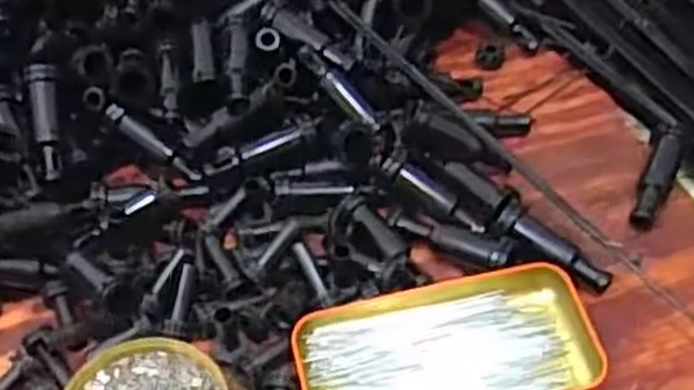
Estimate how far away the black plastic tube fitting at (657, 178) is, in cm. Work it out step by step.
Edge pixels: (673, 127), (643, 230)
Physical size ≈ 6.0 cm
Size in the image = √((673 − 643)² + (230 − 127)²) = 107 px
Focal length ≈ 930 px
Depth = focal length × physical size / size in the image = 930 × 6.0 / 107 = 52.1 cm
